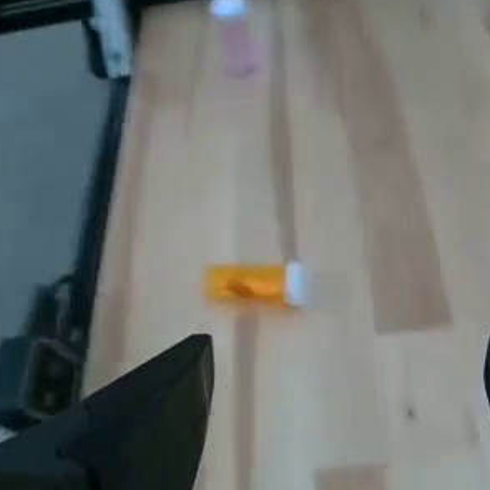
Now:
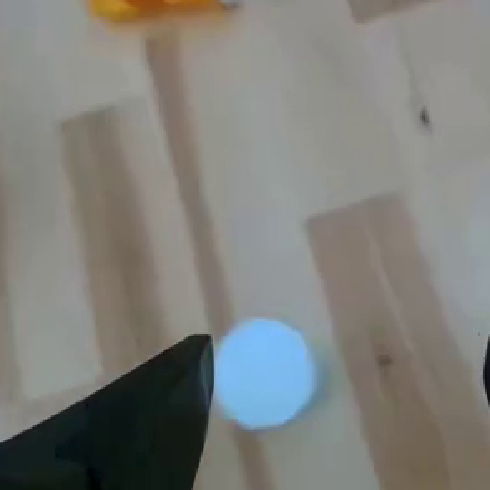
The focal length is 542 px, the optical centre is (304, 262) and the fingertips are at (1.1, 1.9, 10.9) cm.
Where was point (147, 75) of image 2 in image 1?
[233, 340]
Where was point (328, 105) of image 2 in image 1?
[346, 390]
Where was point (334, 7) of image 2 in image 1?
[364, 322]
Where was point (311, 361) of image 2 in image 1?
out of view
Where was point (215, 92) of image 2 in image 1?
[274, 365]
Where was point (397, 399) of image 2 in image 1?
out of view
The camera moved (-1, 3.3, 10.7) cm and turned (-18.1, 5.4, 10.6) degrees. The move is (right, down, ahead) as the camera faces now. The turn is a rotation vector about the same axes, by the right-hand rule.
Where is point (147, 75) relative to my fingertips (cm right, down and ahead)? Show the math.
Match in image 1: (233, 340)
Lens distortion: small
Corrected for the turn = (233, 340) rotated by (18.1, -5.4, -10.6) degrees = (180, 185)
Shift in y = 185 - 75 = 110 px
Pixels from centre = 185 - 262 = -77 px
Depth = (focal length × move down - pixels from centre × move ahead) / shift = (542 × 3.3 - (-77) × 10.7) / 110 = (1788.6 - (-823.9)) / 110 = 2612.5 / 110 = 23.8 cm
Right of the camera = (x - centre x) × depth / focal length = (147 - 304) × 23.8 / 542 = -6.9 cm
Down from the camera = (y - centre y) × depth / focal length = (75 - 262) × 23.8 / 542 = -8.2 cm
From the fingertips = (right, down, depth) - fingertips = (-6.9, -8.2, 23.8) - (1.1, 1.9, 10.9) = (-8.0, -10.1, 12.9) cm
Would closing now pinch that exact spot? no
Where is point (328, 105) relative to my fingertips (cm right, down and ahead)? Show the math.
Match in image 1: (346, 390)
Lens distortion: small
Corrected for the turn = (346, 390) rotated by (18.1, -5.4, -10.6) degrees = (301, 212)
Shift in y = 212 - 105 = 107 px
Pixels from centre = 212 - 262 = -50 px
Depth = (focal length × move down - pixels from centre × move ahead) / shift = (542 × 3.3 - (-50) × 10.7) / 107 = (1788.6 - (-535)) / 107 = 2323.6 / 107 = 21.7 cm
Right of the camera = (x - centre x) × depth / focal length = (328 - 304) × 21.7 / 542 = 1.0 cm
Down from the camera = (y - centre y) × depth / focal length = (105 - 262) × 21.7 / 542 = -6.3 cm
From the fingertips = (right, down, depth) - fingertips = (1.0, -6.3, 21.7) - (1.1, 1.9, 10.9) = (-0.1, -8.2, 10.8) cm
Would closing now pinch that exact spot? no
